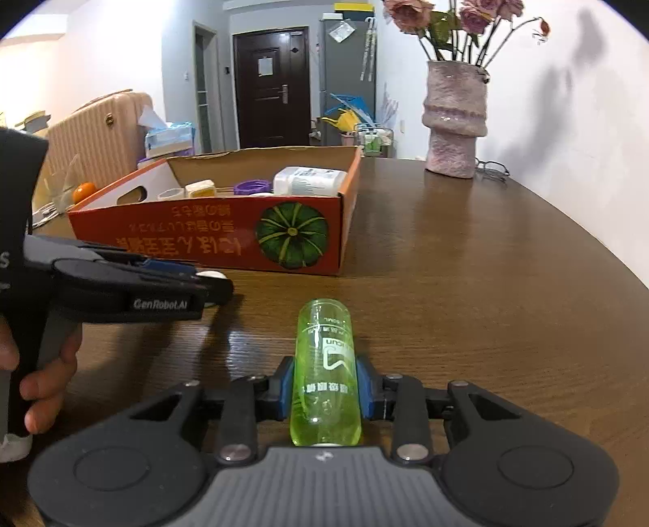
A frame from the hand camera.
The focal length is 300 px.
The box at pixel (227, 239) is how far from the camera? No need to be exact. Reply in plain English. The z-distance from the camera to the box at pixel (227, 239) is 241 mm.
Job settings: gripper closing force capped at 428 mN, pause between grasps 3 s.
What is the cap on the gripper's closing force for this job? The gripper's closing force is capped at 428 mN.
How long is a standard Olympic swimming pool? A standard Olympic swimming pool is 50 metres long.
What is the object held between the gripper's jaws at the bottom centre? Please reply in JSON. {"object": "green transparent bottle"}
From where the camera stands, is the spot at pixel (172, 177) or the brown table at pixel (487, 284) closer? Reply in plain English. For the spot at pixel (172, 177) versus the brown table at pixel (487, 284), closer to the camera is the brown table at pixel (487, 284).
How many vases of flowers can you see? Just one.
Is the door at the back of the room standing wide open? No, it's closed.
